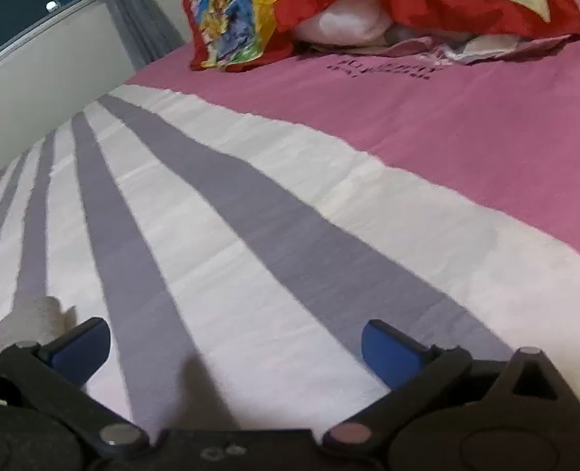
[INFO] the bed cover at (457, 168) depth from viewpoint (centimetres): 23.0
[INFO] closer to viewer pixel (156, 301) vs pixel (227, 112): pixel (156, 301)
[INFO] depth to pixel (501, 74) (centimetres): 31.2
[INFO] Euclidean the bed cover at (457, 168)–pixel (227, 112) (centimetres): 31.1
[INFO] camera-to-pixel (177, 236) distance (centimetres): 27.6
